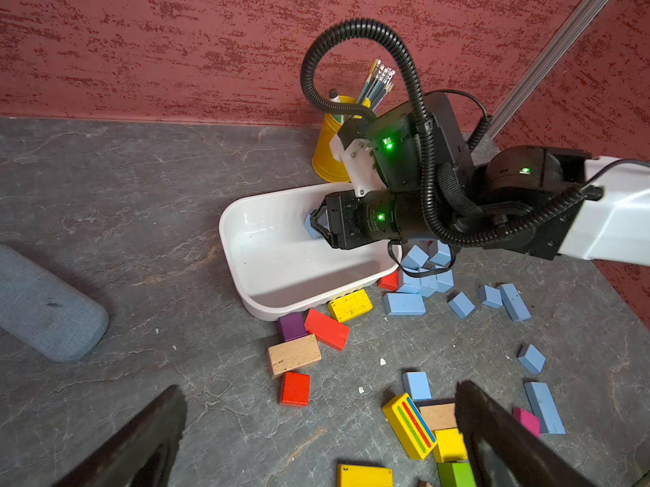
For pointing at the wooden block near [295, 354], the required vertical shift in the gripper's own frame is down.
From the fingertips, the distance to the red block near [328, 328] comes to 27.6 cm.
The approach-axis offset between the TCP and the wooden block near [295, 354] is 17.0 cm.
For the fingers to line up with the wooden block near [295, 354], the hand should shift 2.9 cm to the left.
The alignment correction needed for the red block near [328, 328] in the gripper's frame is 1.0 cm to the right and 17.4 cm down.
